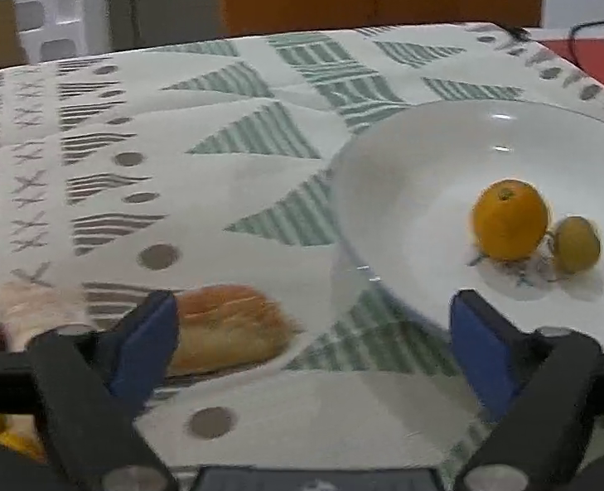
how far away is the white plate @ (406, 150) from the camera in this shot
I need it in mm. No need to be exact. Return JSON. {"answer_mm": 327}
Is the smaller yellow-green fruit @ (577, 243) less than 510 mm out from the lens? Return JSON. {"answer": true}
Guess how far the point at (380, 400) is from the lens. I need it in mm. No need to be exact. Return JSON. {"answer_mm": 238}
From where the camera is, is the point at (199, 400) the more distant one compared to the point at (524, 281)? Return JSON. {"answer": false}
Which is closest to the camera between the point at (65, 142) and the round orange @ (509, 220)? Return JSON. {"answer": "round orange @ (509, 220)"}
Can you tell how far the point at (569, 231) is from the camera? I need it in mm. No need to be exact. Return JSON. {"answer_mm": 277}
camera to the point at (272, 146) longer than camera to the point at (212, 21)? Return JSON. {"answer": false}
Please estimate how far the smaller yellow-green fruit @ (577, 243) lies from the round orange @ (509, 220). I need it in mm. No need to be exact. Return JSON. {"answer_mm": 36}
